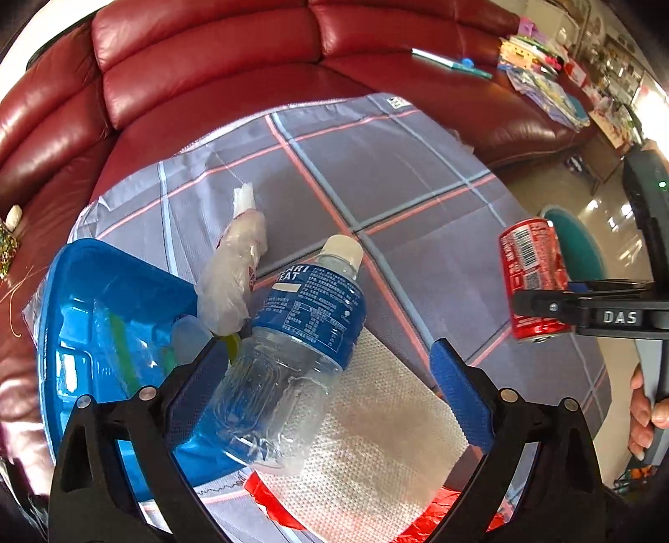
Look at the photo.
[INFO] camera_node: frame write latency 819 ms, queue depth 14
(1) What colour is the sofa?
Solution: Dark red
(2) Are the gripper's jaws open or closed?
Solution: The gripper's jaws are open.
(3) What's the 3D distance the spot at (376, 439) to the surface at (399, 239)? (in inches) Round it. Don't use digits.
Solution: Seven inches
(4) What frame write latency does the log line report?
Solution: 819 ms
(5) what depth is the surface at (399, 239) at
(in inches) Round it. Don't use digits.
Solution: Nine inches
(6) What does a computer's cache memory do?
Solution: It keeps frequently used data close to the processor so it can be reached faster.
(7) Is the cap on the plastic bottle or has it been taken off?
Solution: The cap is on
